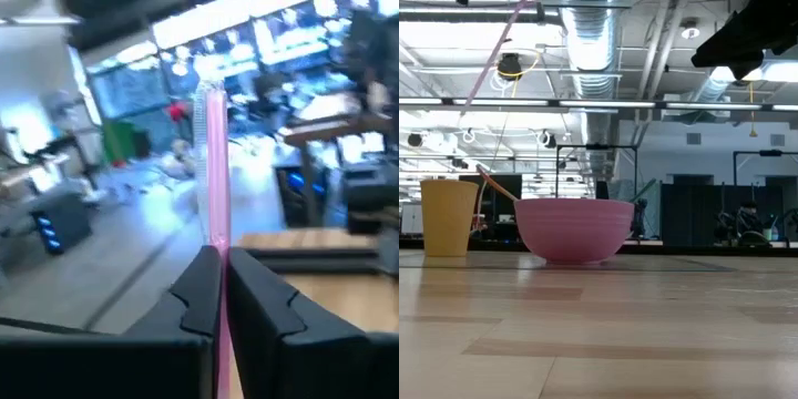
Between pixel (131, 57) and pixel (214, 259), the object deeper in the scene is pixel (131, 57).
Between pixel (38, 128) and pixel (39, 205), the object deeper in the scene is pixel (38, 128).
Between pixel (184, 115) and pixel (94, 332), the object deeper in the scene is pixel (184, 115).
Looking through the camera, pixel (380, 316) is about 1.9 feet away.
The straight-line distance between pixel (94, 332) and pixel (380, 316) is 6.6 feet.
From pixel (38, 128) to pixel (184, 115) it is 5.8 feet.
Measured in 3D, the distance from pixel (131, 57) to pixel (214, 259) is 16.9 feet.
